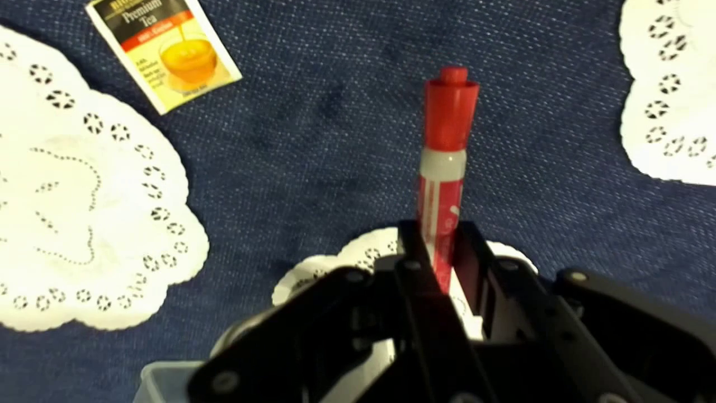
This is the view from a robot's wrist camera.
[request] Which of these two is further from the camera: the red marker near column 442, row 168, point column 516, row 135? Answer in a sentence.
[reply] Ranking the red marker near column 442, row 168 and point column 516, row 135 by depth, the farther comes out as point column 516, row 135.
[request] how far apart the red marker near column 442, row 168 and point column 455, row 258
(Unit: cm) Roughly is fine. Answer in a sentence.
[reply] The 3D distance between the red marker near column 442, row 168 and point column 455, row 258 comes to 4 centimeters.
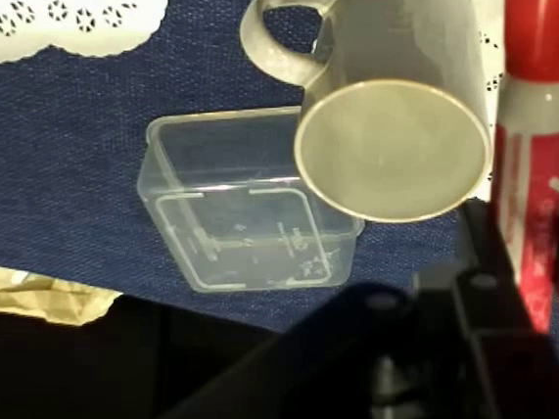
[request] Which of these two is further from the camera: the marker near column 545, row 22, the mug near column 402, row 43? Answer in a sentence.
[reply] Ranking the marker near column 545, row 22 and the mug near column 402, row 43 by depth, the farther comes out as the mug.
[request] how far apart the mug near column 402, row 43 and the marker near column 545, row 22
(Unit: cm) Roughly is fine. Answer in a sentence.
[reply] The 3D distance between the mug near column 402, row 43 and the marker near column 545, row 22 comes to 16 centimeters.
